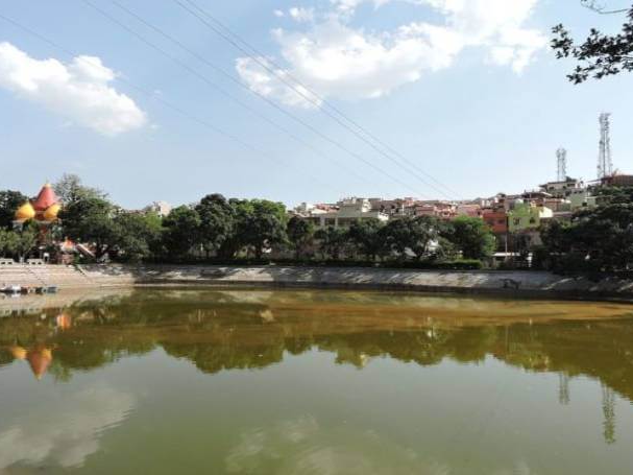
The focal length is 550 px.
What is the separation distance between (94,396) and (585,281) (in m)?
35.9

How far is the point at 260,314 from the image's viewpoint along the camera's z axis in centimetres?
2658

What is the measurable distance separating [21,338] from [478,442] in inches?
619

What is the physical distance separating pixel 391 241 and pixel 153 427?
40463mm

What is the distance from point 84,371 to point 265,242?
136ft

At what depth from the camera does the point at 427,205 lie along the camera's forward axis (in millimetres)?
77948

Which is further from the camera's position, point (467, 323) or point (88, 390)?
point (467, 323)

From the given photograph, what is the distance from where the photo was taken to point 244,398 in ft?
36.8

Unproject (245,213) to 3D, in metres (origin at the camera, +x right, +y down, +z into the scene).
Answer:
(-7.31, -2.46, 55.91)

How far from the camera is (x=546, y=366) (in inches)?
600

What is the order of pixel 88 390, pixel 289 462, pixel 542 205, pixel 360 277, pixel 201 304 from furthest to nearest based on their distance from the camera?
pixel 542 205 > pixel 360 277 > pixel 201 304 > pixel 88 390 > pixel 289 462

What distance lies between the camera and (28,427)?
29.9 ft

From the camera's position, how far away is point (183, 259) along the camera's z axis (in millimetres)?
54111

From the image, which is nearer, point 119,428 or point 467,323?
point 119,428

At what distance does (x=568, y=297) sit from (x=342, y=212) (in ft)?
104

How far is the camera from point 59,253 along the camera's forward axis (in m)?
49.7

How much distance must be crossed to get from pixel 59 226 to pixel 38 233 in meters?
2.83

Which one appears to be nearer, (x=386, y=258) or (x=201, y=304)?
(x=201, y=304)

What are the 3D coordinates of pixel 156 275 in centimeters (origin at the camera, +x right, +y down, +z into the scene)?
(-1477, 348, 4997)

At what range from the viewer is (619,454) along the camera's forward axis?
8.61 meters

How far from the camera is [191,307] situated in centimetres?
2954

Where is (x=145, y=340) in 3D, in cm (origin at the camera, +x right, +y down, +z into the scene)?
(-579, 349, 1827)

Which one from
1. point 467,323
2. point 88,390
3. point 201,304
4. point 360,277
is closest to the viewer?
point 88,390
